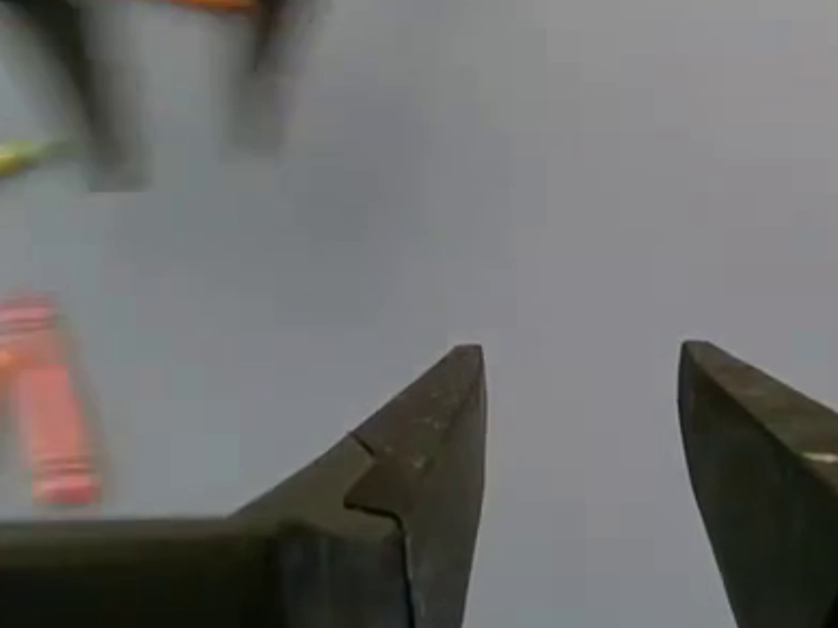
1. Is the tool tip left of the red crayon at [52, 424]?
no
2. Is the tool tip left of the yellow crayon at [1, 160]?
no
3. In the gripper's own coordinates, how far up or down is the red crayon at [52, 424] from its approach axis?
8.1 centimetres down
